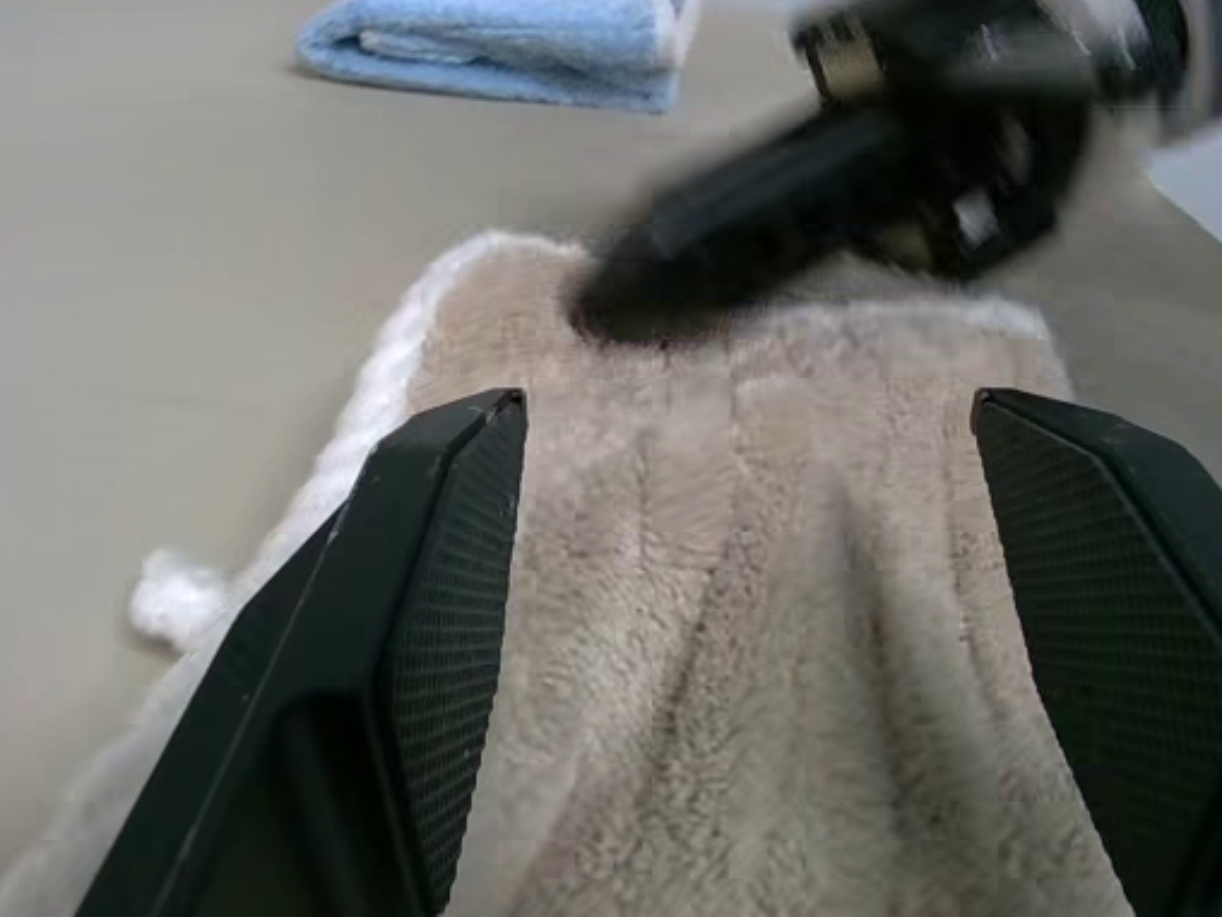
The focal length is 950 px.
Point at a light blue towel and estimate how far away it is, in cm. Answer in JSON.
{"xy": [494, 25], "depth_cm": 42.6}
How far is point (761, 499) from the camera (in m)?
0.143
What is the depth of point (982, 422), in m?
0.105
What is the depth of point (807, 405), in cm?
17.7
